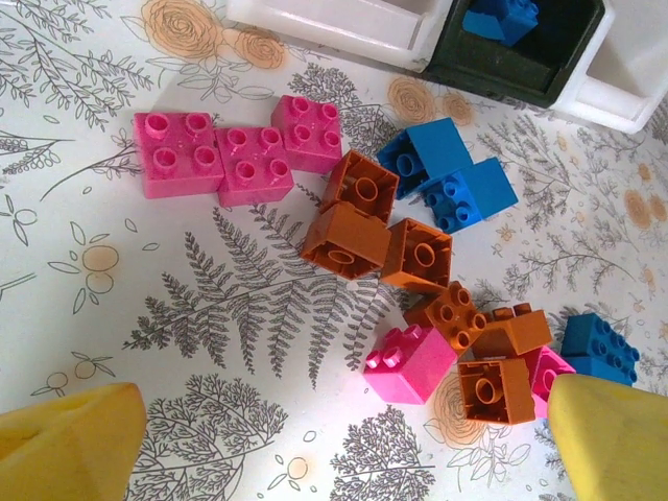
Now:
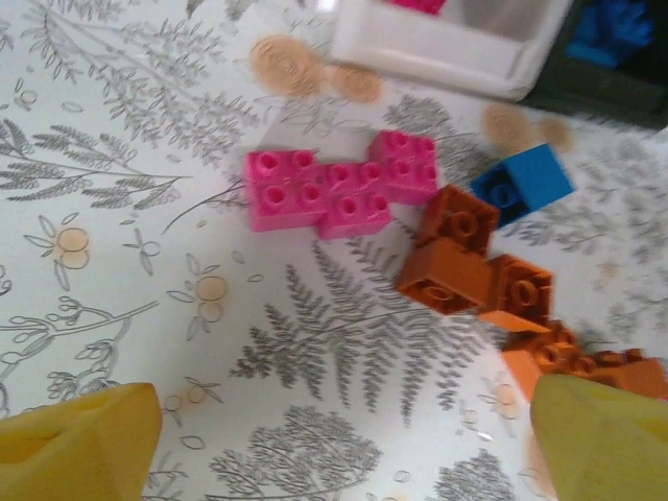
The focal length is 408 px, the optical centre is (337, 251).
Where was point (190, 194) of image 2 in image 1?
[72, 159]
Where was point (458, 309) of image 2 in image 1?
[362, 272]
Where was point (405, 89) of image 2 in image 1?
[310, 57]
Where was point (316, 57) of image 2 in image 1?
[215, 20]
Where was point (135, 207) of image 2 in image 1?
[4, 171]
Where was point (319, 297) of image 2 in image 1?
[221, 265]
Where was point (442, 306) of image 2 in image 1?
[346, 270]
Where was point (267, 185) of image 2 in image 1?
[157, 147]
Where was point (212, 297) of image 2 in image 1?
[101, 268]
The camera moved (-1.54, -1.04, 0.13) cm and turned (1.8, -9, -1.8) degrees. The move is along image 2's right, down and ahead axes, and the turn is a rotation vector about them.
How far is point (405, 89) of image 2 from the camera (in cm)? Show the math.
In image 1: (310, 57)
Lens distortion: small
Without the rotation = (310, 57) rotated by (-1.8, 9, 1.8) degrees = (380, 72)
Shift in x = 380 - 405 = -25 px
Pixels from centre = 380 - 337 = 43 px
Depth = (focal length * move right - pixels from centre * move ahead) / shift = (408 * (-1.54) - 43 * 0.13) / (-25) = (-628.32 - 5.59) / (-25) = -633.91 / (-25) = 25.4 cm
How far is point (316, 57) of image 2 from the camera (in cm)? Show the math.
In image 1: (215, 20)
Lens distortion: small
Without the rotation = (215, 20) rotated by (-1.8, 9, 1.8) degrees = (290, 41)
Shift in x = 290 - 316 = -26 px
Pixels from centre = 290 - 337 = -47 px
Depth = (focal length * move right - pixels from centre * move ahead) / shift = (408 * (-1.54) - (-47) * 0.13) / (-26) = (-628.32 - (-6.11)) / (-26) = -622.21 / (-26) = 23.9 cm
